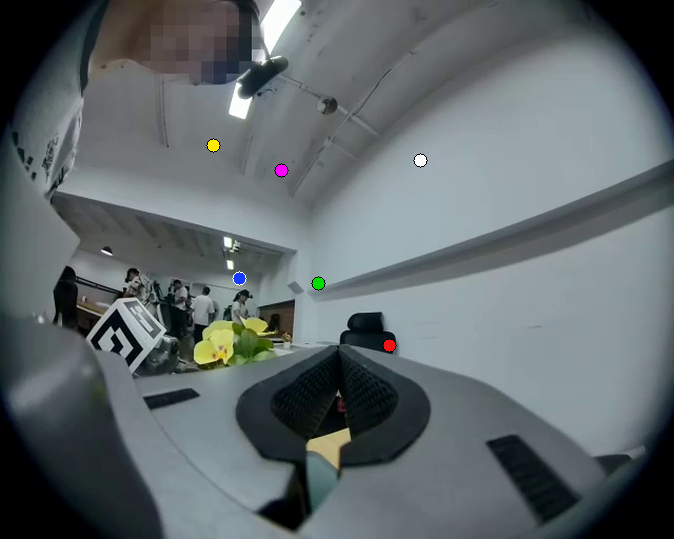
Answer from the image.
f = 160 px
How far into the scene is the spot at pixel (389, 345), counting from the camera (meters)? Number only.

1.08

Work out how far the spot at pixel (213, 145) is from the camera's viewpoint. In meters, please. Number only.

1.77

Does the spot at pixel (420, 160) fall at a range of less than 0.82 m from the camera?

no

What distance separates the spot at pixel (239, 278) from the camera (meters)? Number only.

5.66

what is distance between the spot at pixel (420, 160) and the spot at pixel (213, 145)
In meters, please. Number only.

2.97

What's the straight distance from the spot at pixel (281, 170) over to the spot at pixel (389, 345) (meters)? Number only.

2.91

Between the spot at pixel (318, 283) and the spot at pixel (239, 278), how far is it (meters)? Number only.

5.11

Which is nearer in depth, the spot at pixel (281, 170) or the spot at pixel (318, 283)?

spot at pixel (318, 283)

